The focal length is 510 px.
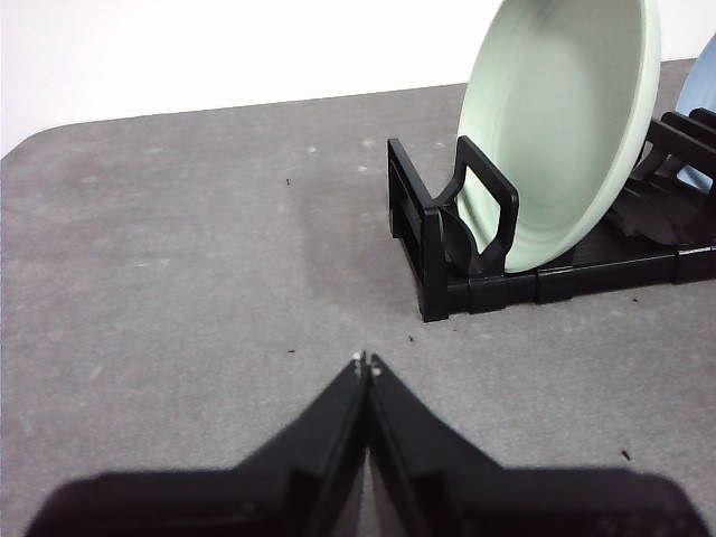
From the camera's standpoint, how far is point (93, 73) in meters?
0.663

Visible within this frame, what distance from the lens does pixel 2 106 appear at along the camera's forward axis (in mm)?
665

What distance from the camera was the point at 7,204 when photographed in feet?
1.596

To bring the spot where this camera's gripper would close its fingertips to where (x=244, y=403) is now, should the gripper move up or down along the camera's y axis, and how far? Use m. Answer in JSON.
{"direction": "down", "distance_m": 0.044}

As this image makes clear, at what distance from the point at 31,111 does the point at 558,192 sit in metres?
0.687

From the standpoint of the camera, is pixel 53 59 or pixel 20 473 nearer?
pixel 20 473

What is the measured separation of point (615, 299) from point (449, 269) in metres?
0.106

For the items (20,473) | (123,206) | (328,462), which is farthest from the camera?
(123,206)

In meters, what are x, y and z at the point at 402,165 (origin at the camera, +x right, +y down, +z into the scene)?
(0.024, -0.069, 0.335)

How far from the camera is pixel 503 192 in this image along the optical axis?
30.3 cm

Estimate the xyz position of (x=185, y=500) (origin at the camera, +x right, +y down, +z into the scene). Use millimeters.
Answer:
(-19, 24, 53)

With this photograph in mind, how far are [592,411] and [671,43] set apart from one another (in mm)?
724

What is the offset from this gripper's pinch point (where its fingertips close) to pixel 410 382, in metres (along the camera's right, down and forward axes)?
(0.024, 0.034, 0.143)

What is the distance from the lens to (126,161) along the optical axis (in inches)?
22.07

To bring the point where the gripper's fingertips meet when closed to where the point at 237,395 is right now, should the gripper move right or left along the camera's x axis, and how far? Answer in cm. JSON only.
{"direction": "left", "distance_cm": 6.9}

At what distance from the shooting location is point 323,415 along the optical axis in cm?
9.5

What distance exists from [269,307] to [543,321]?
0.568 ft

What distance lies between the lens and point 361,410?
10.8 cm

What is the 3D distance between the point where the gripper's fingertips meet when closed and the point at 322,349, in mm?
171

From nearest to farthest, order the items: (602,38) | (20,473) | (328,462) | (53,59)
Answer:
(328,462), (20,473), (602,38), (53,59)

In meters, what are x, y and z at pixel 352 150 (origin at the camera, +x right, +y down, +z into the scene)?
(-0.015, -0.128, 0.547)

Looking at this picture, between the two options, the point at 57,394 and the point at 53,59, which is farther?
the point at 53,59

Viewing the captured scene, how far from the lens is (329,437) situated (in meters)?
0.087

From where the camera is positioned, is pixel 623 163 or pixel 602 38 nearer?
pixel 623 163

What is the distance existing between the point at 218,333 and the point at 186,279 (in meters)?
0.071

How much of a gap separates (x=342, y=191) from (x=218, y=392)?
242mm

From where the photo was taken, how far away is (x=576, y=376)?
27.1cm
